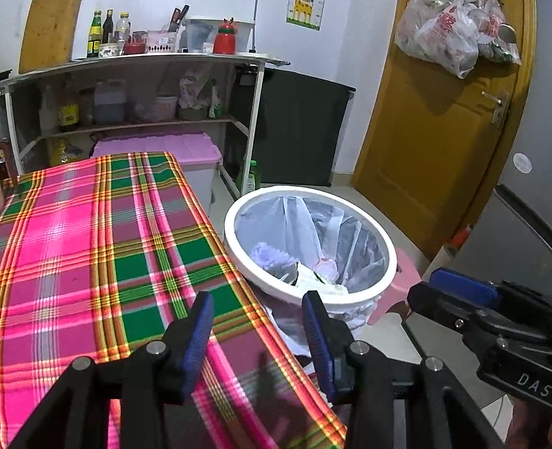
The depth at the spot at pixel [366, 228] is 40.3 centimetres.
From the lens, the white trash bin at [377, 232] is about 38.0 centimetres away.
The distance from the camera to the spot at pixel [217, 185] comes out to 140.8 centimetres.
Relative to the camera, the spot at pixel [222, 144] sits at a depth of 140.5 centimetres.
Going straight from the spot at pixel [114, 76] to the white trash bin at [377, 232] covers 126.1 centimetres.
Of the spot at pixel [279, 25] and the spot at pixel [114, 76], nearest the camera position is the spot at pixel [114, 76].
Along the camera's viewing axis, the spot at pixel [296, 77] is 121.4 centimetres out.
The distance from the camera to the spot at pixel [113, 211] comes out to 30.8 centimetres.
